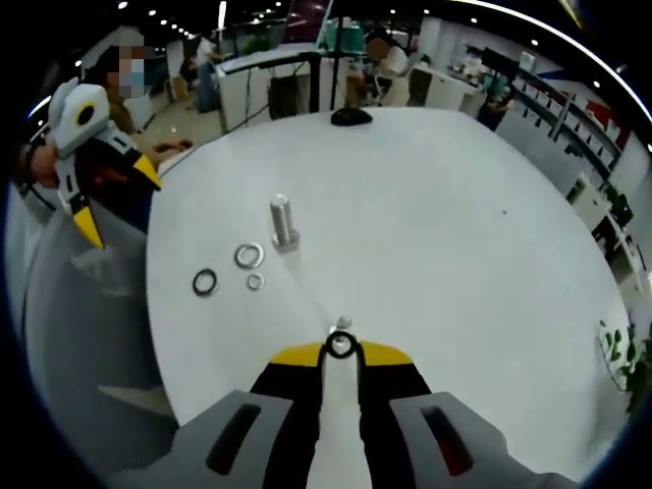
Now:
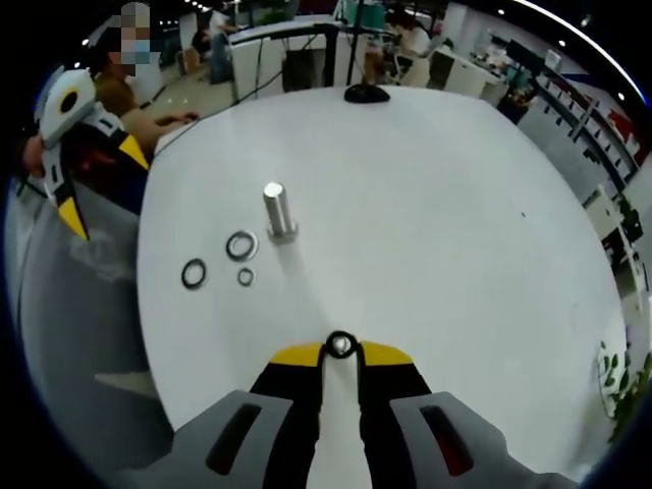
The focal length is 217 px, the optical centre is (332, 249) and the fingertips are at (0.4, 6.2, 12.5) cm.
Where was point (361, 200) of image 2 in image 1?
[353, 211]
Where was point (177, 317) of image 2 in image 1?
[189, 322]
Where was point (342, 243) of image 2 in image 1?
[340, 249]
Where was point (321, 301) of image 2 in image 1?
[324, 299]
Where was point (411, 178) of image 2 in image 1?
[397, 190]
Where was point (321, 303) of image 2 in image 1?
[324, 305]
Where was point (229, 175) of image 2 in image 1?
[233, 194]
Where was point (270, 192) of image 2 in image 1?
[276, 202]
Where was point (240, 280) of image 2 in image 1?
[249, 285]
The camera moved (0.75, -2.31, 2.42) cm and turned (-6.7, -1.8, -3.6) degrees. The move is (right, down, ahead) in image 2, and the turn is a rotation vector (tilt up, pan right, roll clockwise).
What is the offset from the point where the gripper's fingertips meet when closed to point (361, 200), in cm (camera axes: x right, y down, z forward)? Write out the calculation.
Match in image 1: (353, 211)
Lens distortion: small
Corrected for the turn = (353, 211) rotated by (6.7, 1.8, 3.6) degrees = (364, 186)
Shift in y = 186 - 200 = -14 px
Pixels from centre = 186 - 249 = -63 px
Depth = (focal length * move down - pixels from centre * move ahead) / shift = (217 * (-2.31) - (-63) * 2.42) / (-14) = (-501.27 - (-152.46)) / (-14) = -348.81 / (-14) = 24.9 cm
Right of the camera: about 3.3 cm
Down from the camera: about -5.8 cm
From the fingertips = (right, down, depth) - fingertips = (3.3, -5.8, 24.9) - (0.4, 6.2, 12.5) = (2.9, -12.0, 12.4) cm
If I closed now, would that point be between the fingertips? no
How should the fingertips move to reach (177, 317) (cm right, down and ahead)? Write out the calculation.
Match in image 1: (189, 322)
Lens distortion: too large to triangulate
Depth by eye: about 17.4 cm
Right of the camera: about -16.1 cm
Down from the camera: about 7.1 cm
From the fingertips = (right, down, depth) - fingertips = (-16.1, 7.1, 17.4) - (0.4, 6.2, 12.5) = (-16.5, 0.9, 4.9) cm
If I closed now, would that point be between the fingertips? no
